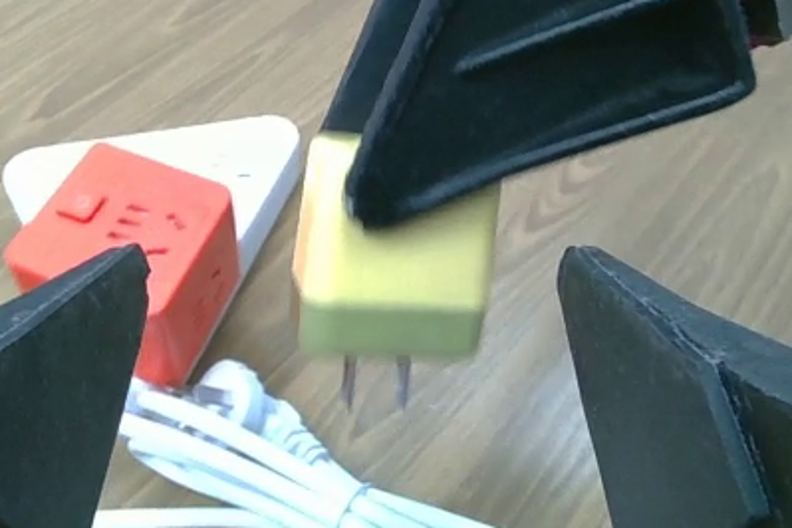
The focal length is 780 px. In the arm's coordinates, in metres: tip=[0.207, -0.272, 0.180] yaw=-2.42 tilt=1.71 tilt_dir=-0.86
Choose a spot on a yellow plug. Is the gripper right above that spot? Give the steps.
Yellow plug: at (399, 292)
Where the gripper would land: (367, 325)
Offset right in the picture ≈ 0.007 m
Offset up in the picture ≈ 0.005 m
Picture right, in the arm's axes = (cos(yaw), sin(yaw)) = (cos(-2.42), sin(-2.42)) = (-0.751, -0.661)
Picture up, in the arm's axes = (-sin(yaw), cos(yaw)) = (0.661, -0.751)
Move = offset right * picture right + offset up * picture up = 0.007 * (-0.751, -0.661) + 0.005 * (0.661, -0.751) = (-0.002, -0.008) m
New position = tip + move = (0.207, -0.272) + (-0.002, -0.008) = (0.205, -0.280) m
Distance to move = sqrt((-0.002)^2 + (-0.008)^2) = 0.008 m
Lined up (within 0.02 m)? 0.008 < 0.02, so yes
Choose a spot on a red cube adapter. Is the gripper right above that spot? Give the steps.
Red cube adapter: at (122, 199)
Where the gripper would land: (367, 325)
Offset right in the picture ≈ -0.095 m
Offset up in the picture ≈ 0.095 m
Picture right, in the arm's axes = (cos(yaw), sin(yaw)) = (cos(-2.42), sin(-2.42)) = (-0.751, -0.661)
Picture up, in the arm's axes = (-sin(yaw), cos(yaw)) = (0.661, -0.751)
Move = offset right * picture right + offset up * picture up = -0.095 * (-0.751, -0.661) + 0.095 * (0.661, -0.751) = (0.134, -0.009) m
New position = tip + move = (0.207, -0.272) + (0.134, -0.009) = (0.341, -0.281) m
Distance to move = sqrt(0.134^2 + (-0.009)^2) = 0.134 m
Lined up (within 0.02 m)? 0.134 >= 0.02, so no
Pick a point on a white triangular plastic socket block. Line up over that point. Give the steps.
White triangular plastic socket block: at (249, 155)
Where the gripper would land: (367, 325)
Offset right in the picture ≈ -0.071 m
Offset up in the picture ≈ 0.177 m
Picture right, in the arm's axes = (cos(yaw), sin(yaw)) = (cos(-2.42), sin(-2.42)) = (-0.751, -0.661)
Picture up, in the arm's axes = (-sin(yaw), cos(yaw)) = (0.661, -0.751)
Move = offset right * picture right + offset up * picture up = -0.071 * (-0.751, -0.661) + 0.177 * (0.661, -0.751) = (0.170, -0.086) m
New position = tip + move = (0.207, -0.272) + (0.170, -0.086) = (0.377, -0.358) m
Distance to move = sqrt(0.170^2 + (-0.086)^2) = 0.191 m
Lined up to begin with (within 0.02 m)? 0.191 >= 0.02, so no
